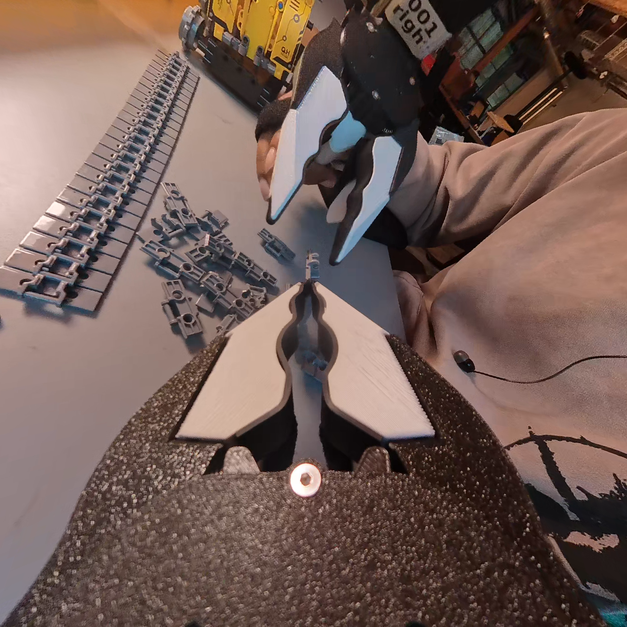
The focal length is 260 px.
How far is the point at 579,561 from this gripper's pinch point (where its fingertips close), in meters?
0.248

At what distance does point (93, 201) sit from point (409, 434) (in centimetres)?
19.9

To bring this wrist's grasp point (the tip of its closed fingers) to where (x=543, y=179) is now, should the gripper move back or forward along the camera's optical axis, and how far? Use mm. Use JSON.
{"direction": "forward", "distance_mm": 130}

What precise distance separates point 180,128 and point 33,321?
20.5 cm

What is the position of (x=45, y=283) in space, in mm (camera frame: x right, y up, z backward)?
(-129, 15, -127)

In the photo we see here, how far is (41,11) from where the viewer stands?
19.8 centimetres

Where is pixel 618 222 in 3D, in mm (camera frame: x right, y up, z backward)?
(240, 71, -207)

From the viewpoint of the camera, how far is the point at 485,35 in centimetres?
425.4

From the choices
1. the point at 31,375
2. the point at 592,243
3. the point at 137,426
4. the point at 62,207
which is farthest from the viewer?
the point at 592,243

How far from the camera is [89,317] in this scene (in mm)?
133

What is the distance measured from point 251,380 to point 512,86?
22.112 feet

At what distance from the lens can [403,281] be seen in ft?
1.195

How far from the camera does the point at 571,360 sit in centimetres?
19.7

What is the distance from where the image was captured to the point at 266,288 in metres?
0.212

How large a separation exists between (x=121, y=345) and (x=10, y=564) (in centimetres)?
8.3

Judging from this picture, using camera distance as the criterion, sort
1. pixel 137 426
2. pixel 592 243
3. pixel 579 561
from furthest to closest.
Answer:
pixel 592 243
pixel 579 561
pixel 137 426

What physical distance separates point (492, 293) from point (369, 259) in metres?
0.140

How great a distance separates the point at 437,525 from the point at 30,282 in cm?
17.4

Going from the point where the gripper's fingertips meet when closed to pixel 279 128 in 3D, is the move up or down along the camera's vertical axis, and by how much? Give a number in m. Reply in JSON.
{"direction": "up", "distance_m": 0.114}

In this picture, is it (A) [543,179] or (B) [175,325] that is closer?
(B) [175,325]

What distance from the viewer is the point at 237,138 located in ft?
0.912

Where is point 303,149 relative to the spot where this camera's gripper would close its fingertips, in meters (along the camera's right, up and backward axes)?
(-0.006, 0.081, -0.001)

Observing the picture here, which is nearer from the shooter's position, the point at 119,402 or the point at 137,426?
the point at 137,426

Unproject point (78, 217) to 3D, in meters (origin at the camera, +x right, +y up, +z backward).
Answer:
(-0.129, 0.053, -0.145)

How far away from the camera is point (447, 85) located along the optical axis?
3.079 m

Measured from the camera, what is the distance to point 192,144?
0.235m

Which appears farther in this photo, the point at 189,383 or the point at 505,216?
the point at 505,216
